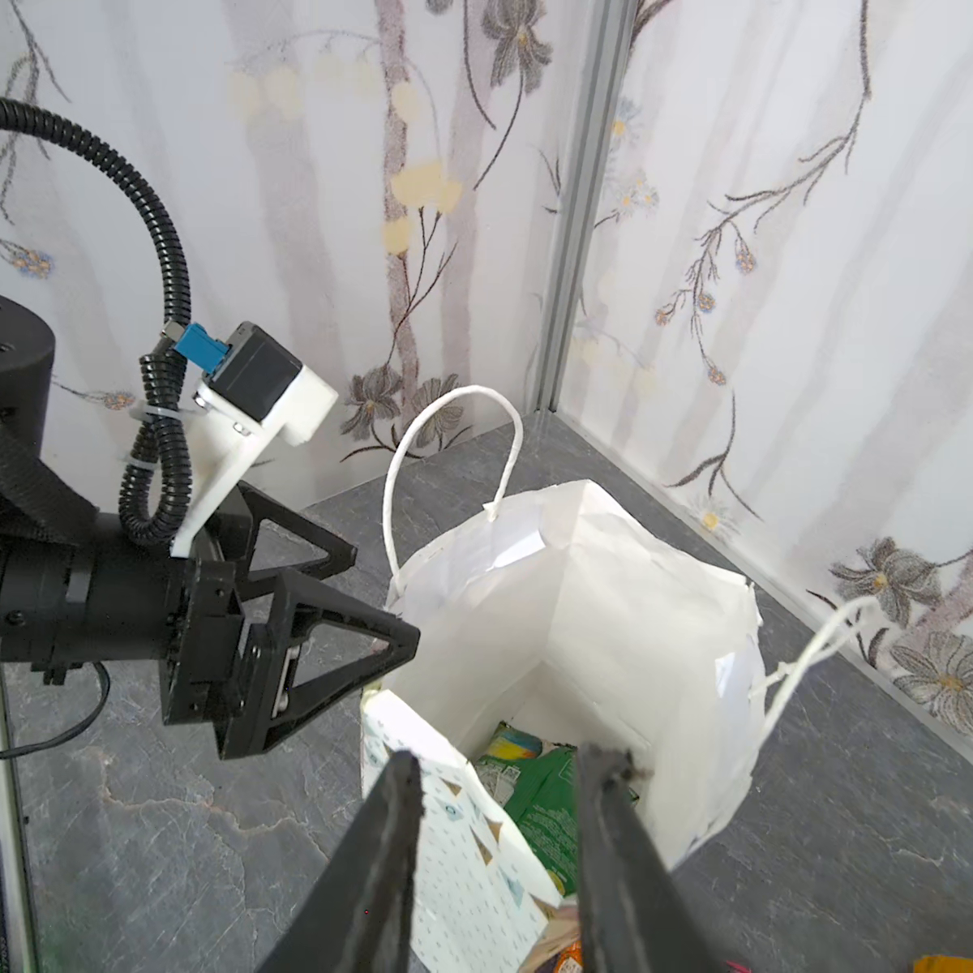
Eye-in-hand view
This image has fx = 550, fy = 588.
> is the green packet at 525,768 more right than the gripper fingers
(yes/no)
yes
> Is the bag at 584,633 sitting left or right of the fingertips?
right
